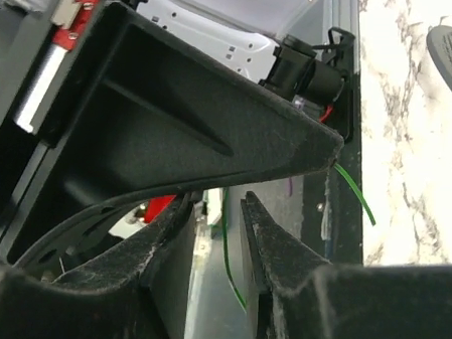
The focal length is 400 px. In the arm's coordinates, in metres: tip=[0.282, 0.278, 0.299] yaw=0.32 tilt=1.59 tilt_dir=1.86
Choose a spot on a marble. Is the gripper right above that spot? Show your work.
Marble: at (451, 202)
Spot straight below the gripper: (216, 197)
Gap right in the image ≈ -0.066 m, ignoring height (the point only appears right of the landing spot because of the viewpoint)
Gap up in the image ≈ 0.129 m
Image right, in the arm's axes = (cos(yaw), sin(yaw)) = (cos(0.32), sin(0.32)) = (0.949, 0.315)
Image up, in the arm's axes = (-sin(yaw), cos(yaw)) = (-0.315, 0.949)
Move = gap right × image right + gap up × image up = -0.066 × (0.949, 0.315) + 0.129 × (-0.315, 0.949) = (-0.103, 0.102) m
New position = tip + move = (0.282, 0.278) + (-0.103, 0.102) = (0.179, 0.380) m
Length of the move = √((-0.103)² + 0.102²) = 0.145 m
Lined up (within 0.02 m)? 0.145 ≥ 0.02, so no
